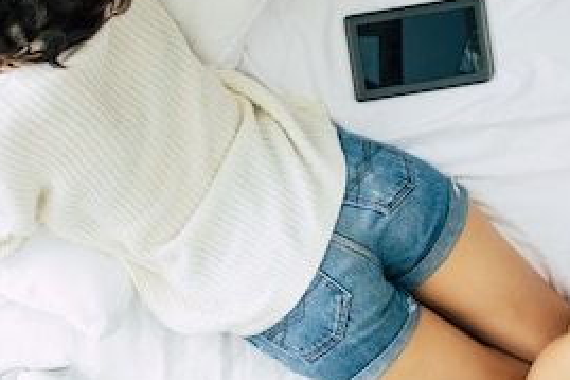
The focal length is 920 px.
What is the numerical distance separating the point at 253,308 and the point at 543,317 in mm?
406

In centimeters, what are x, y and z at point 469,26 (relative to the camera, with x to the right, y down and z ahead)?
(27, -24, 138)

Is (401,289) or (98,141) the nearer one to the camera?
(98,141)

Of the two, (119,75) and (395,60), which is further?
(395,60)

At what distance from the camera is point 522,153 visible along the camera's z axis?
4.50 feet

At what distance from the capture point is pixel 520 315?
126cm

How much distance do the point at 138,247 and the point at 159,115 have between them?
0.59ft

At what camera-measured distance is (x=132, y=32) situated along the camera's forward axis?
110 cm

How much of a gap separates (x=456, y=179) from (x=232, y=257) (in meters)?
0.39

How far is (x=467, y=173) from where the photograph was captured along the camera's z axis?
1.37m

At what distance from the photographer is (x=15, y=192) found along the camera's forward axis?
1.07 m

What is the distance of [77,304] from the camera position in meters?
1.28

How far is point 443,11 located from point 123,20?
51 cm

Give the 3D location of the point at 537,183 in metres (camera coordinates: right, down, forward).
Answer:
(0.37, -0.01, 1.36)

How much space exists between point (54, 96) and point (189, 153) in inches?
7.9

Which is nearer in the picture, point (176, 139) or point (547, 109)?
point (176, 139)

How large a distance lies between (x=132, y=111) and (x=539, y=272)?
25.5 inches

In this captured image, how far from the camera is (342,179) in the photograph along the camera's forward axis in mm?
1220

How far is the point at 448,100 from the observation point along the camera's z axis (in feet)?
4.53

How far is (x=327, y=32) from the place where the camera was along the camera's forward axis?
55.1 inches

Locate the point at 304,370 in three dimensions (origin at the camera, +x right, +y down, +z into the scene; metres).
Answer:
(0.03, 0.25, 1.25)
